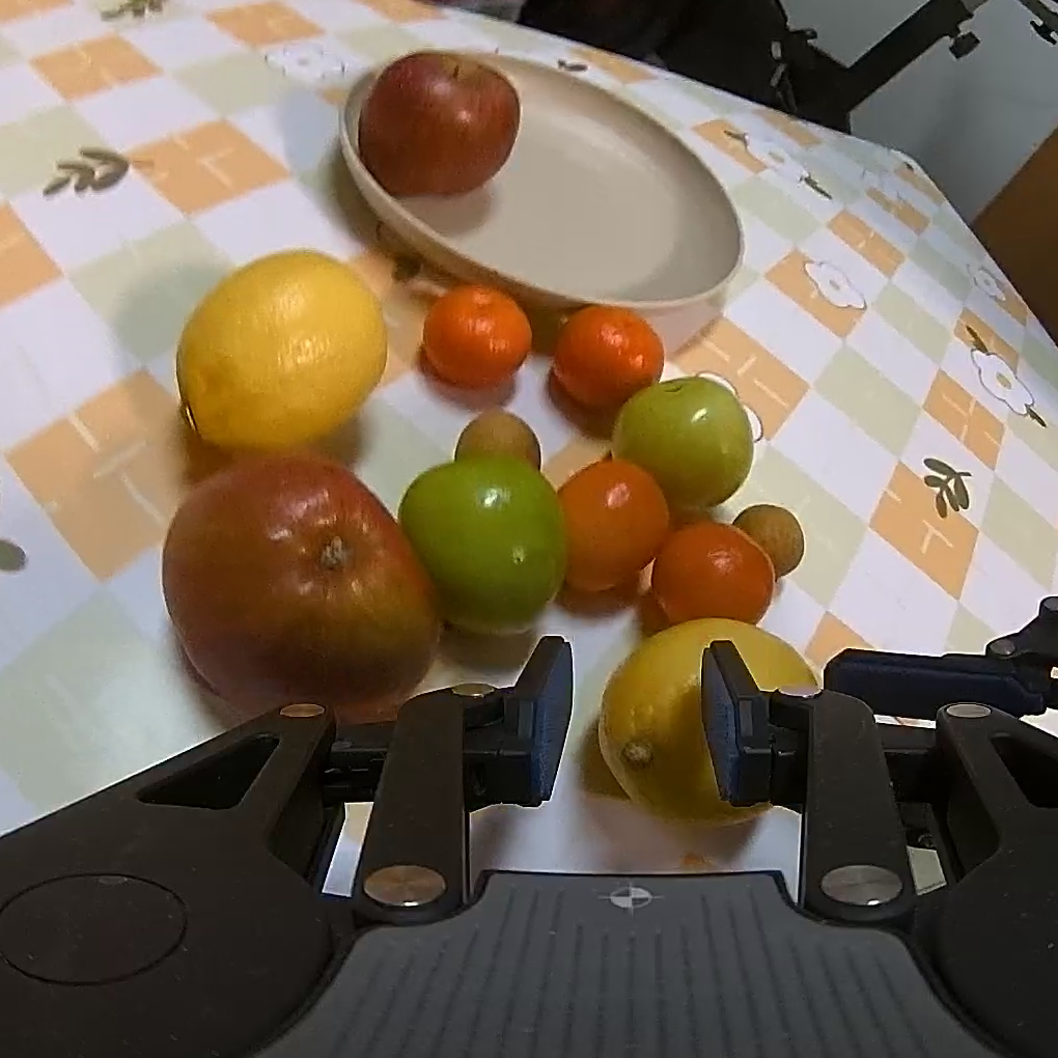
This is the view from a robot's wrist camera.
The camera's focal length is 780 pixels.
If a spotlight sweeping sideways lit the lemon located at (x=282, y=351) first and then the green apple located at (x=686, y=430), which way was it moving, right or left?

Right.

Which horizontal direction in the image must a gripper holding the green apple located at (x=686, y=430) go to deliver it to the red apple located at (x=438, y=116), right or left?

Left.

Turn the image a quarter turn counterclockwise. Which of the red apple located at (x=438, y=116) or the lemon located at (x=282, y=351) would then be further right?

The lemon.

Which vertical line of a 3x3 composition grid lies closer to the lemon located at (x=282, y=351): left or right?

Left.

